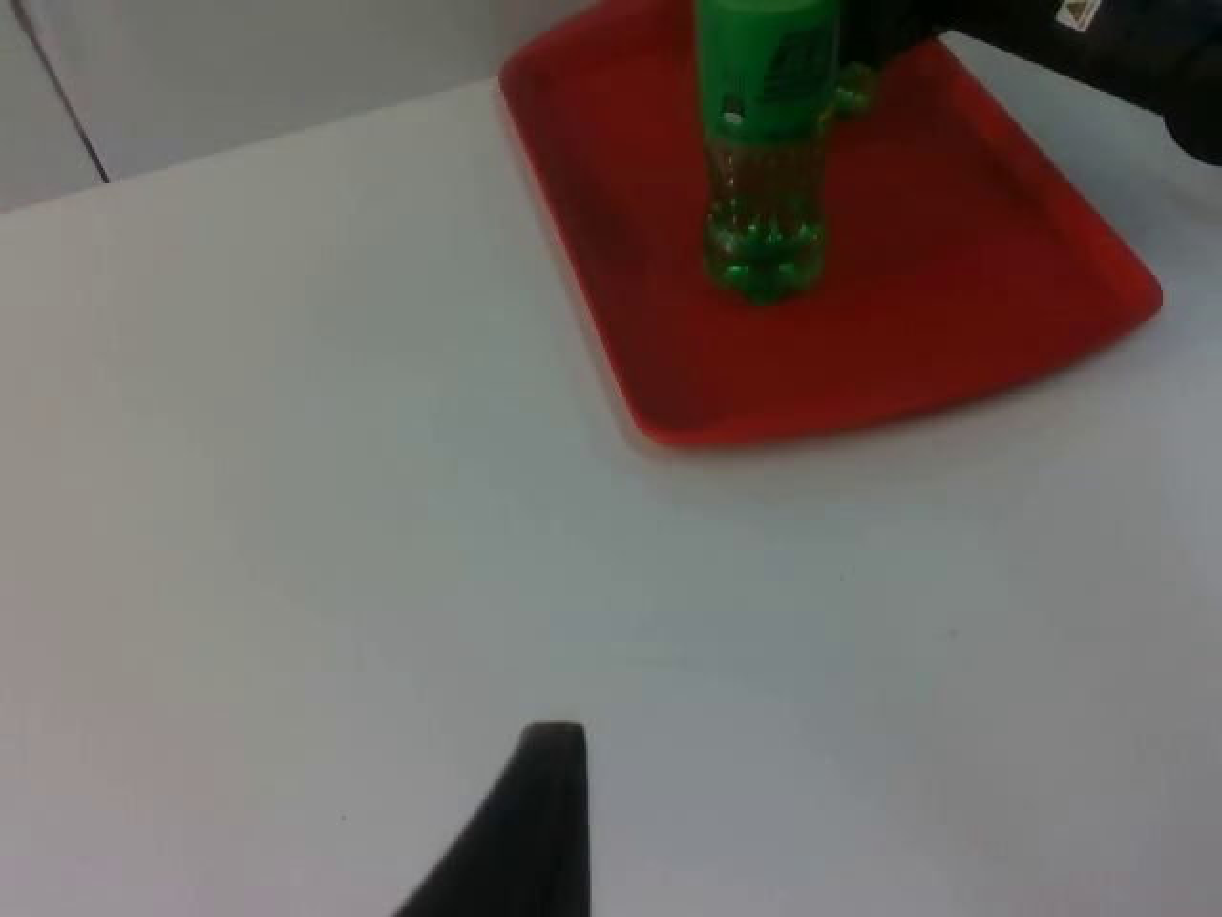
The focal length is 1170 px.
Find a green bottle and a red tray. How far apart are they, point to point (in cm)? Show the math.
Green bottle: pixel (766, 56), depth ~ 47.6 cm
Red tray: pixel (974, 277), depth ~ 58.2 cm
Offset across the image ~ 13.6 cm
Depth offset = 58.2 - 47.6 = 10.6 cm
Straight-line distance = sqrt(offset across the image**2 + depth offset**2) = sqrt(13.6**2 + 10.6**2) = 17.2 cm
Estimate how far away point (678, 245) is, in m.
0.620
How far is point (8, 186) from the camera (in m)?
0.685
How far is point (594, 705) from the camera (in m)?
0.453
